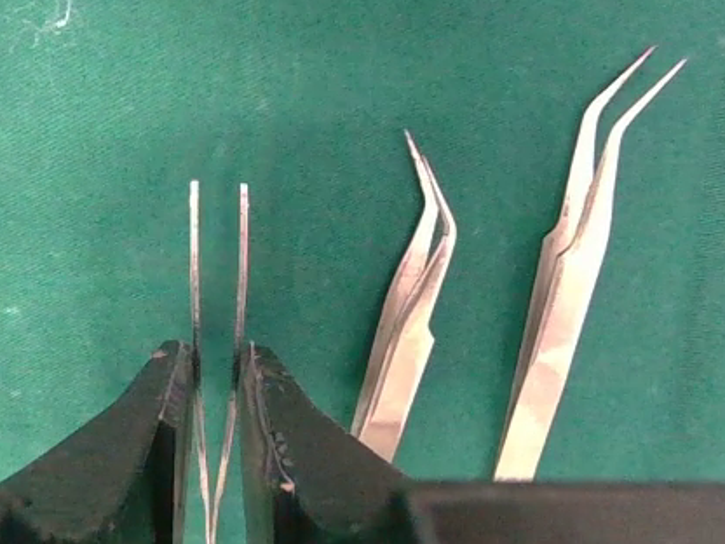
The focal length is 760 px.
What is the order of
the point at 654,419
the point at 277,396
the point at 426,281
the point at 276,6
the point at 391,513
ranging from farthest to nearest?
the point at 654,419 → the point at 426,281 → the point at 276,6 → the point at 277,396 → the point at 391,513

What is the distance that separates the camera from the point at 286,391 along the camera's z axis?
11.3 centimetres

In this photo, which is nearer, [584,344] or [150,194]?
[150,194]

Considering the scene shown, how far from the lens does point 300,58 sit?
13.7cm

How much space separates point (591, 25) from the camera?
0.145 meters

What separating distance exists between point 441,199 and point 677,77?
1.97 inches

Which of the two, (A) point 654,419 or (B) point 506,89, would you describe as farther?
(A) point 654,419

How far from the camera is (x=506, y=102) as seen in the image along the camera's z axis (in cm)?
14.8

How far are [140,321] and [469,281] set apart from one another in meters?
0.069

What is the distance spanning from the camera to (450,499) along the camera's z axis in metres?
0.035

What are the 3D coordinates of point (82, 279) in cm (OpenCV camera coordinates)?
(-5.6, 0.2, 14.6)

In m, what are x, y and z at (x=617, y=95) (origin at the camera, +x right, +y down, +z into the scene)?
(0.047, -0.033, 0.152)

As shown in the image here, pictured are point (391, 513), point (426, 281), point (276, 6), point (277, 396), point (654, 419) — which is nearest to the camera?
point (391, 513)

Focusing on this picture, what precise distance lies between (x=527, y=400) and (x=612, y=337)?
23 millimetres

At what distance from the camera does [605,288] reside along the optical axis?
170 millimetres

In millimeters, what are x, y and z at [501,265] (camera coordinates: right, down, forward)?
(27, -1, 163)

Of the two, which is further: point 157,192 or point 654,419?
point 654,419

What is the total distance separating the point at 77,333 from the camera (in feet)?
0.494

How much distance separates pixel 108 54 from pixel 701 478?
16.8 cm

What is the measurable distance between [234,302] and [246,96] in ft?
0.139

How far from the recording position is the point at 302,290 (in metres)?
0.156

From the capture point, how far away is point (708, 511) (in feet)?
0.120

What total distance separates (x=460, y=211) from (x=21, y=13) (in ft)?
0.298
